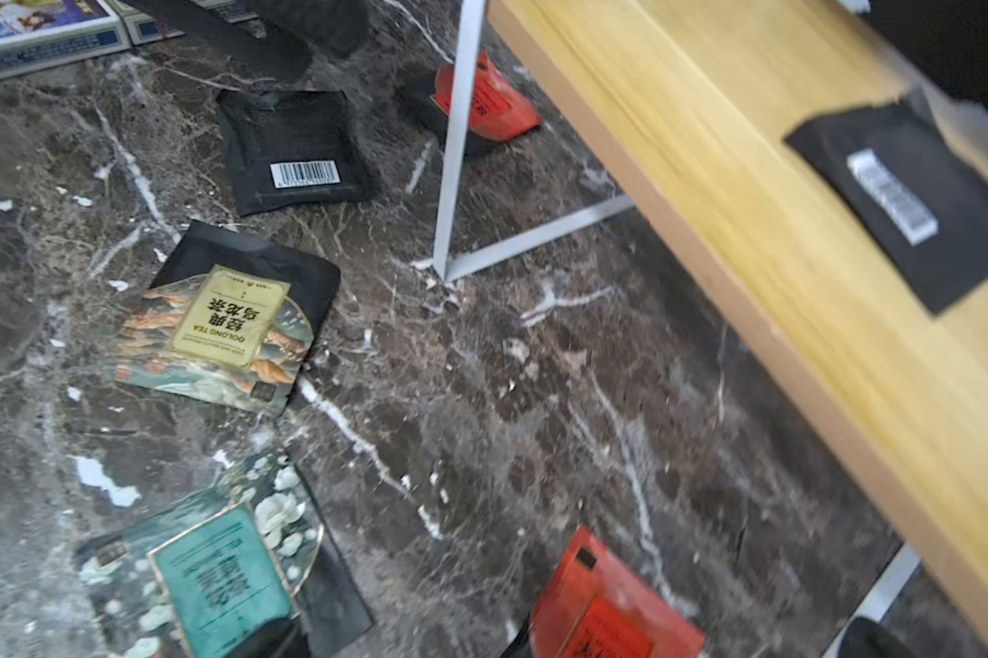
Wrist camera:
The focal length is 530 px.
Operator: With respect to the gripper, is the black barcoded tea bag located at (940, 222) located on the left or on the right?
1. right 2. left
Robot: 1. right
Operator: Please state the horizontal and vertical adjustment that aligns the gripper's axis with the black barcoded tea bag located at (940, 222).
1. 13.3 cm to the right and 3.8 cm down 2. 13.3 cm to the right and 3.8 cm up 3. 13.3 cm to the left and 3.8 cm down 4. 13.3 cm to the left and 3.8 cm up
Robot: 2. 13.3 cm to the right and 3.8 cm up
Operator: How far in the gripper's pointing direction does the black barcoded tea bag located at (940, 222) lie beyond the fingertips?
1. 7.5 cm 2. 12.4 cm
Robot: 2. 12.4 cm
